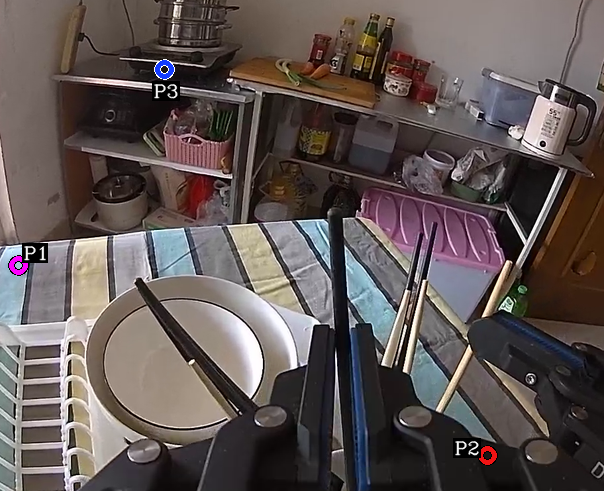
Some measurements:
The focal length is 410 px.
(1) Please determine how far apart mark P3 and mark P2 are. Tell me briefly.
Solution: Roughly 130.4 centimetres.
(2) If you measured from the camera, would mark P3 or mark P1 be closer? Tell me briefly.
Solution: Mark P1 sits closer.
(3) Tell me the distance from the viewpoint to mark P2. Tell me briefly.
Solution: 6.9 centimetres or so.
